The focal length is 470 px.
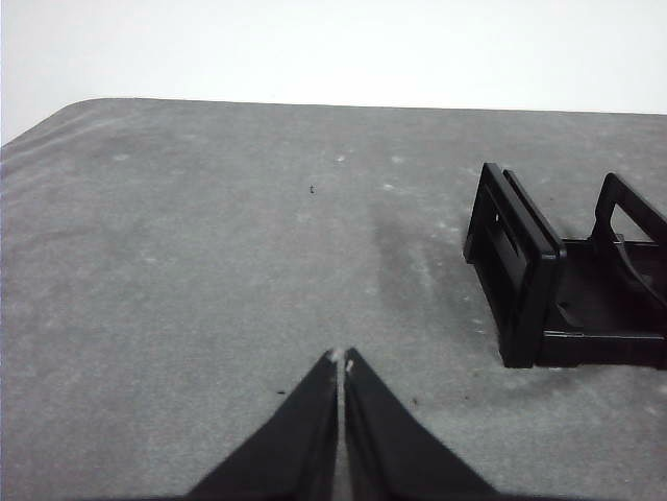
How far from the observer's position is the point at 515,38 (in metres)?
0.65

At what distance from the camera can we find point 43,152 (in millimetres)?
525

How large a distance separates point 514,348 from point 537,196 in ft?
0.80

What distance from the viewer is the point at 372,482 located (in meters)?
0.08

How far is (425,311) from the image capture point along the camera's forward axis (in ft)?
1.05

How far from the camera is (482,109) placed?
0.70 metres

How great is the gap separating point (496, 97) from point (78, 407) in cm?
65.1

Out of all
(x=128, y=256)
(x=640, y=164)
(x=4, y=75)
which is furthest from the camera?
(x=4, y=75)

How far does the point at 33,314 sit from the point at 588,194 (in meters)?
0.49

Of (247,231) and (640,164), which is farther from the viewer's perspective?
(640,164)

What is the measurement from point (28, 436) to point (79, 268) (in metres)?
0.14

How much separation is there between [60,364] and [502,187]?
0.932 ft

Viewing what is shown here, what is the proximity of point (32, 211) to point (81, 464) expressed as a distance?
0.920 feet

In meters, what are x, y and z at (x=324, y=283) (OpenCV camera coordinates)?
(-0.012, 0.023, 0.341)

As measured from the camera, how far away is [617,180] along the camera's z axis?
1.054ft

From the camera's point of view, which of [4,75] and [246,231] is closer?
[246,231]

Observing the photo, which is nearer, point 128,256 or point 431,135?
point 128,256

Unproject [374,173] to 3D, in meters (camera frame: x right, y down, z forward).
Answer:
(0.035, -0.083, 0.504)

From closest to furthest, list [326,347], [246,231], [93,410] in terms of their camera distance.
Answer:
1. [93,410]
2. [326,347]
3. [246,231]

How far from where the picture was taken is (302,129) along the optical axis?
2.005 feet

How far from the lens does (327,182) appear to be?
1.593ft

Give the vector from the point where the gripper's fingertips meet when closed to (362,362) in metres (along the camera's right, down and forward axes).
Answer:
(0.004, -0.003, -0.011)

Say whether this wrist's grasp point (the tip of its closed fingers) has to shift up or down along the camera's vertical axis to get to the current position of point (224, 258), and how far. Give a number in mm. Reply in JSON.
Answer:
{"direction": "up", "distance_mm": 24}

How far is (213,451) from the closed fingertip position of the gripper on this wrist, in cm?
13.9

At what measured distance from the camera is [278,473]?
7.2cm

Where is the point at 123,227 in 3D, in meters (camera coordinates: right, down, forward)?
(-0.183, -0.020, 0.398)

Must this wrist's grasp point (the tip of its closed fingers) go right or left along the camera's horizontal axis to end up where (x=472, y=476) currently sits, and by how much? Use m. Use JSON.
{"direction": "right", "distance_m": 0.019}
